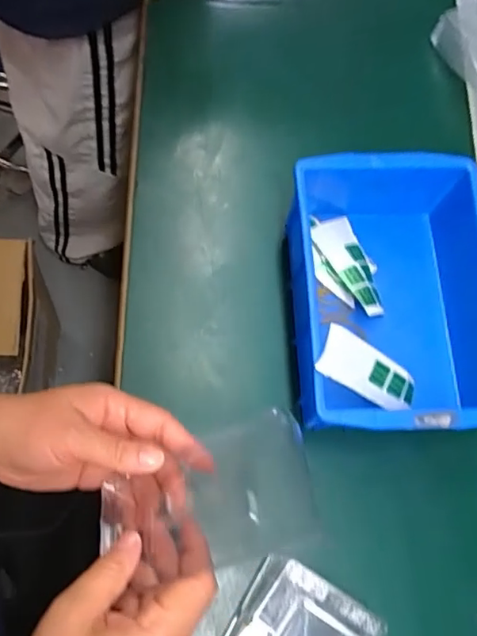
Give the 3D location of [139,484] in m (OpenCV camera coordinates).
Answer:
(-0.064, 0.107, 0.332)

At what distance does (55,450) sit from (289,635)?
19.0cm

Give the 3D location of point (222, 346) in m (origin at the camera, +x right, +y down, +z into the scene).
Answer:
(-0.015, 0.025, 0.432)

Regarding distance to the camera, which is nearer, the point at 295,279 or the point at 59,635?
the point at 59,635

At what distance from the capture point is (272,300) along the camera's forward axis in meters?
0.45

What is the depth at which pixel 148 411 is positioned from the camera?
1.064 ft

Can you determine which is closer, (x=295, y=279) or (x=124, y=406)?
(x=124, y=406)

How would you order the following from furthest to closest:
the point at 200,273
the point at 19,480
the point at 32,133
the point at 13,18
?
the point at 32,133 > the point at 13,18 > the point at 200,273 > the point at 19,480

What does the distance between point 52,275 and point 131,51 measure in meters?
0.59

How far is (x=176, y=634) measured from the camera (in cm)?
24.1

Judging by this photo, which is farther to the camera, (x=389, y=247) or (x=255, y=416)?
(x=389, y=247)

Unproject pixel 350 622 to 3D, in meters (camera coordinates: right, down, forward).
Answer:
(0.069, 0.192, 0.331)

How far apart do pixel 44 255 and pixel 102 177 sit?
337mm

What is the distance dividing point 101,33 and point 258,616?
61.0 cm

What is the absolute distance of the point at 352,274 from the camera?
0.44 m

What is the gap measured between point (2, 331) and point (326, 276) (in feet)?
2.02

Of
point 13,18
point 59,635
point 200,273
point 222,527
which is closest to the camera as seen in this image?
point 59,635

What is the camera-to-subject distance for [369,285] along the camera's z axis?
1.464 feet

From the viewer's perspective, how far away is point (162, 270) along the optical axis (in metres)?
0.45

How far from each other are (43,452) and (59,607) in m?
0.08

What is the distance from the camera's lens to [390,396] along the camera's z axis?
0.40 m

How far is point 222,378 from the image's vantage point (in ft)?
1.40

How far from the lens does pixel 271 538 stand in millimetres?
402
